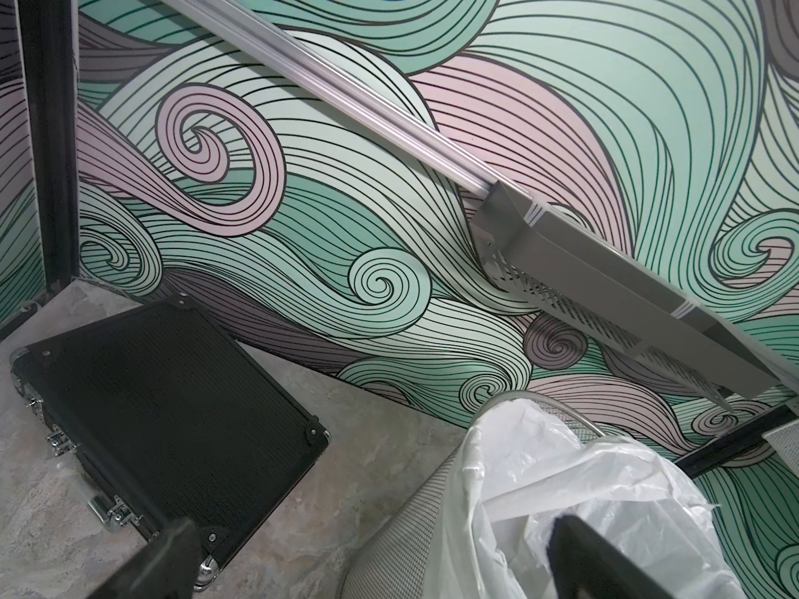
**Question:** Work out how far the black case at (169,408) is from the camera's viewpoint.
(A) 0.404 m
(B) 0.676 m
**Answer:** (A)

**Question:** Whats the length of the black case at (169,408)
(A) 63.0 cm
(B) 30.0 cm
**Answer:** (B)

